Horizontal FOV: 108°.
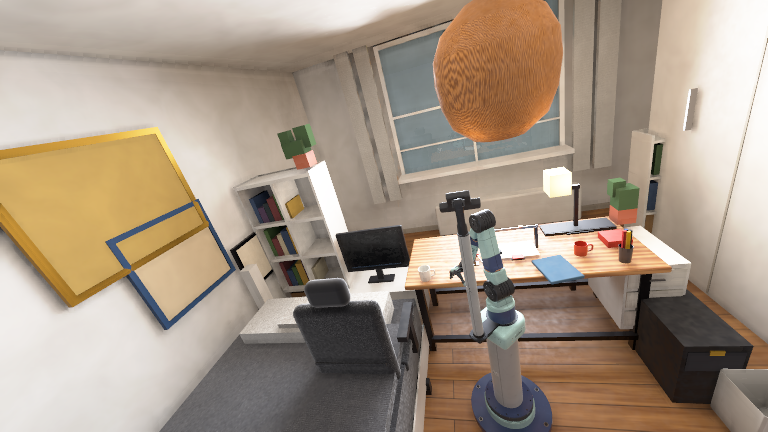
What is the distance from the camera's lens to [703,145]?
81.51 inches

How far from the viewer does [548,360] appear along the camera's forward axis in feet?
6.786

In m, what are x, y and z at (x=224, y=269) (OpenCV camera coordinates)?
(-1.328, 0.446, 2.325)

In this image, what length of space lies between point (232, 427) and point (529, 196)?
11.990 ft

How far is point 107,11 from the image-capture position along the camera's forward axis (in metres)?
1.254

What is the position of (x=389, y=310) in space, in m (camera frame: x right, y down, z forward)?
(0.041, 0.696, 2.057)

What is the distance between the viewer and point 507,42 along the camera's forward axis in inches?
51.80

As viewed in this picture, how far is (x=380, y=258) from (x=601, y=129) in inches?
117.40

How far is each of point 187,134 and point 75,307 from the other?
135.3 centimetres

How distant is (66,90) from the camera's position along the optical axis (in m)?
1.545

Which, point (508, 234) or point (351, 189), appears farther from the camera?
point (351, 189)

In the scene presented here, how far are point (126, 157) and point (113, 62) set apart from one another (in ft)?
2.058

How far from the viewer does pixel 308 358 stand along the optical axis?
183.6 cm

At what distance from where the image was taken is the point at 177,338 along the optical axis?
6.299ft

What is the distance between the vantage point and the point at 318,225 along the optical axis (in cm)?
294.6

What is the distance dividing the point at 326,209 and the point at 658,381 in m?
2.624

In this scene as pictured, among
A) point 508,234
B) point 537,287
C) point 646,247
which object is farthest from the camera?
point 537,287

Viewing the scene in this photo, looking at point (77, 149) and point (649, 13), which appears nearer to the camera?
point (77, 149)

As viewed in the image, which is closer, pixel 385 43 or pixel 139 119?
pixel 139 119

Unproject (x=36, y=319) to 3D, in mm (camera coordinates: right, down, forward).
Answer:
(-1647, 491, 1323)

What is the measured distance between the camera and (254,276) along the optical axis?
2.477 meters

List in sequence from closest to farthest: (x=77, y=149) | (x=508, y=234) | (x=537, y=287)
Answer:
(x=77, y=149)
(x=508, y=234)
(x=537, y=287)

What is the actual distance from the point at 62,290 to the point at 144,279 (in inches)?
14.77
